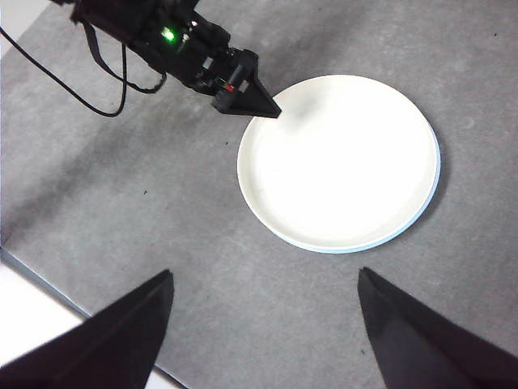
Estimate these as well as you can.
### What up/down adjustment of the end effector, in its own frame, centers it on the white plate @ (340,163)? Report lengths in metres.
The gripper should go 0.04 metres down.

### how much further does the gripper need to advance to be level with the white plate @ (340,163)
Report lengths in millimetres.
Still 282 millimetres.

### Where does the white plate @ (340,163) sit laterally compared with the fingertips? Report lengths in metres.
Roughly 0.08 metres right.

